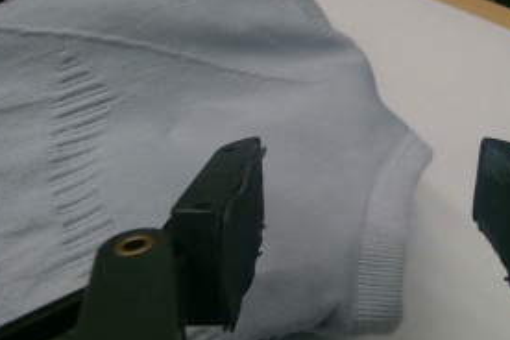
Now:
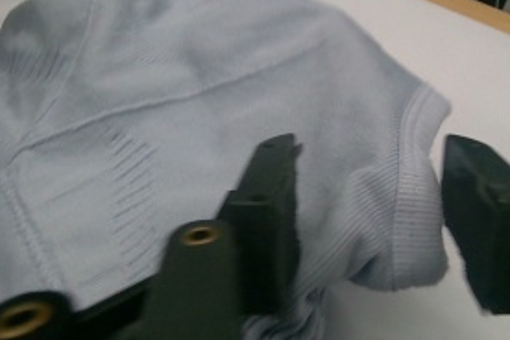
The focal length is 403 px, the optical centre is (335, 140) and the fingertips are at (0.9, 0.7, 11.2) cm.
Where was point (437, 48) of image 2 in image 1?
[453, 52]
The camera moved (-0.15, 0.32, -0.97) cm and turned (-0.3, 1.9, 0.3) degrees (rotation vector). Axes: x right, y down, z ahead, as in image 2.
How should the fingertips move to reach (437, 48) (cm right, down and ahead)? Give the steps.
In image 1: (453, 52)
Lens distortion: small
Corrected for the turn = (453, 52) rotated by (0.3, -1.9, -0.3) degrees = (438, 50)
Shift in y = 50 - 48 = 2 px, too small to triangulate
Depth ≈ 32.8 cm
Right of the camera = (x - centre x) · depth / focal length = (437 - 335) · 32.8 / 403 = 8.3 cm
Down from the camera = (y - centre y) · depth / focal length = (48 - 140) · 32.8 / 403 = -7.5 cm
From the fingertips = (right, down, depth) - fingertips = (8.3, -7.5, 32.8) - (0.9, 0.7, 11.2) = (7.4, -8.2, 21.6) cm
Is that point where the fingertips would close? no
